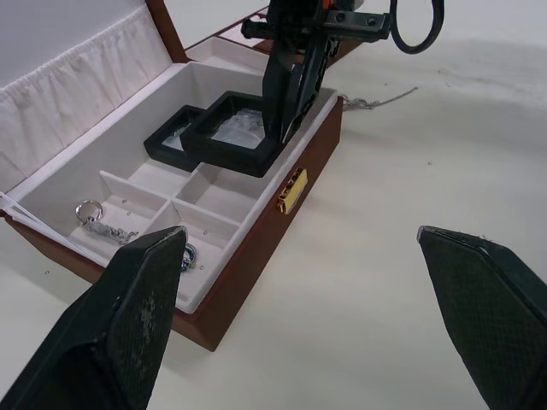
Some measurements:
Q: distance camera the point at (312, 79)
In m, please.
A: 0.226 m
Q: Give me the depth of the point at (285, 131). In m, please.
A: 0.242 m
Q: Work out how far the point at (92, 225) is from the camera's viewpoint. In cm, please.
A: 28.1 cm
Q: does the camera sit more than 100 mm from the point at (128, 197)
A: yes
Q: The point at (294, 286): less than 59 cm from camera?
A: yes
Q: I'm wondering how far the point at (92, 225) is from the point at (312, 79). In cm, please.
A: 21.3 cm
